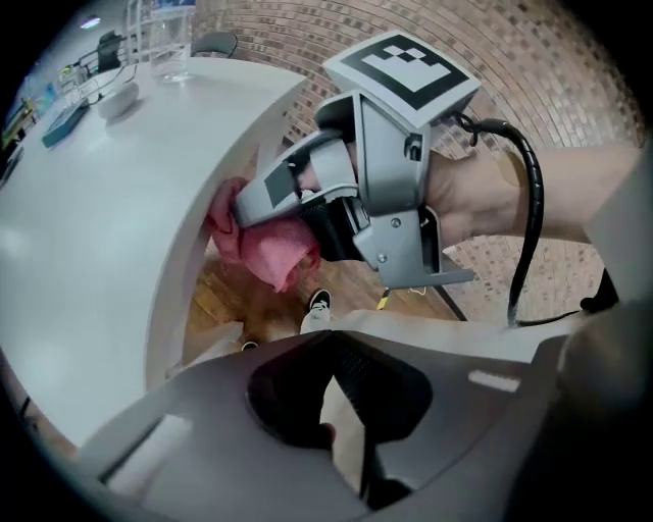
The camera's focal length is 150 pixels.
- Tell me whether the point at (238,308) is closer to the camera than the pink-red cloth at pixel (268,248).
A. Yes
B. No
- B
- The point at (270,261) or the point at (308,285), which one's closer?
A. the point at (270,261)
B. the point at (308,285)
- A
- the depth at the point at (219,293)?
A. 65.0 centimeters
B. 156.8 centimeters
C. 100.9 centimeters
D. 41.8 centimeters
- A
- At what distance from the camera does the point at (391,188) appear?
A. 12.1 centimeters
B. 5.2 centimeters
C. 8.0 centimeters
- C
